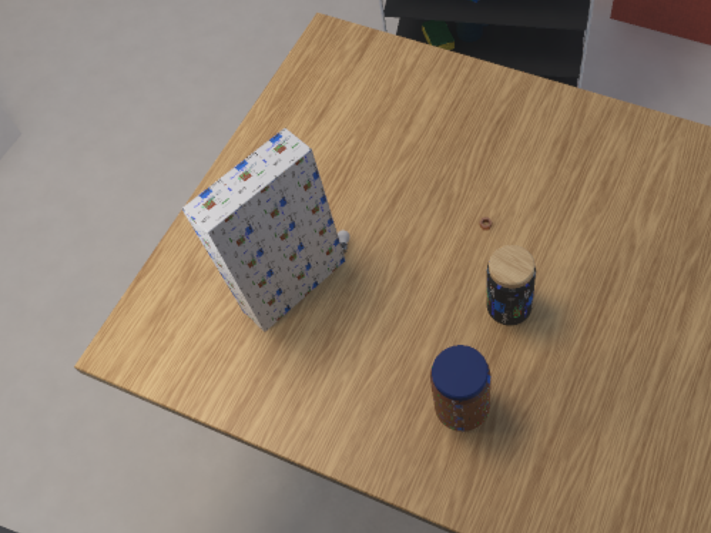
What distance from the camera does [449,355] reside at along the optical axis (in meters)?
1.12

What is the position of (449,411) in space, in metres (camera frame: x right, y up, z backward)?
(0.133, -0.205, -1.133)

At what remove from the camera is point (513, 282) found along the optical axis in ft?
3.80

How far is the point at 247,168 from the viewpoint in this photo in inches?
43.82

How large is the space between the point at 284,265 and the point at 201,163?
1346 millimetres

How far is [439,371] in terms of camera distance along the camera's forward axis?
3.630 feet

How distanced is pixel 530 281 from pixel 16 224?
1814 millimetres

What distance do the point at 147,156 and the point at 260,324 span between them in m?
1.40

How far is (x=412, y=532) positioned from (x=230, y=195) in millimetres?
1109

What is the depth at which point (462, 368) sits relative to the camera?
1104 mm

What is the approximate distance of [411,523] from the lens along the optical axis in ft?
6.22

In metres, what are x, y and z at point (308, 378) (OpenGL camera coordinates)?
(-0.073, -0.176, -1.286)

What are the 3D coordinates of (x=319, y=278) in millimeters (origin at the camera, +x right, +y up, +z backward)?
(-58, -20, -1355)

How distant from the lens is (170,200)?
2460 mm

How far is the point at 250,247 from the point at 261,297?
0.13 metres

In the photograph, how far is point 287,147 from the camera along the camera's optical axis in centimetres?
112.2

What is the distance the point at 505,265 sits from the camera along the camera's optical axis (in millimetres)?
1175

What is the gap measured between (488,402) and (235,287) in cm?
40.9
